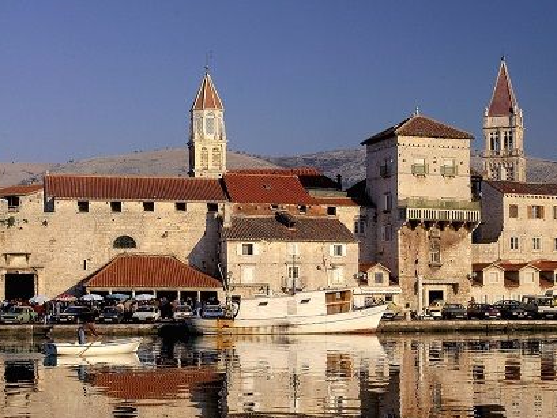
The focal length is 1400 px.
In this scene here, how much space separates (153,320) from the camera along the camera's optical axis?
77180 mm

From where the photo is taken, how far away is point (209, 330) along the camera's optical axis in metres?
74.3

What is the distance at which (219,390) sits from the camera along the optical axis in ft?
130

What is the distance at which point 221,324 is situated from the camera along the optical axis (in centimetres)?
7472

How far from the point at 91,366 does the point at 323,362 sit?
8452 mm

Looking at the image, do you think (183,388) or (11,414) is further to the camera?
(183,388)

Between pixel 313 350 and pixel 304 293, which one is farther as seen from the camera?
pixel 304 293

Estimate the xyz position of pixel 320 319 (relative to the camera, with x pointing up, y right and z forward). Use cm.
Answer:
(-604, 231, 7649)

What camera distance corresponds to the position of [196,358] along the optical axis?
2180 inches

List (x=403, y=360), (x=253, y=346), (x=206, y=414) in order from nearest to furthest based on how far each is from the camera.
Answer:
(x=206, y=414) → (x=403, y=360) → (x=253, y=346)

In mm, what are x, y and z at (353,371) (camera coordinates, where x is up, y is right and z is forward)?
(-5504, 2543, 47391)

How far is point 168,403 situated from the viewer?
35.7 meters

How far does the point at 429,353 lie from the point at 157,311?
2558 centimetres

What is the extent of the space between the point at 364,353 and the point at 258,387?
17880 mm

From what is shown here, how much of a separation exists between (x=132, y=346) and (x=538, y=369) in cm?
1740

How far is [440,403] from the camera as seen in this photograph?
3603 cm

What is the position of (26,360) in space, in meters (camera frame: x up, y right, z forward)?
(-5.95, -9.90, 55.66)

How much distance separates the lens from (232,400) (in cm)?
3651

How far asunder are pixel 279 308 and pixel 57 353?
22.6 m

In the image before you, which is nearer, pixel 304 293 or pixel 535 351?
pixel 535 351

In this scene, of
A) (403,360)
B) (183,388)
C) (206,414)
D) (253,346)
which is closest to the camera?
(206,414)

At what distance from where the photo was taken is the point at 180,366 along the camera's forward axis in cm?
5007

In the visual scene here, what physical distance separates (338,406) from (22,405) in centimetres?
810
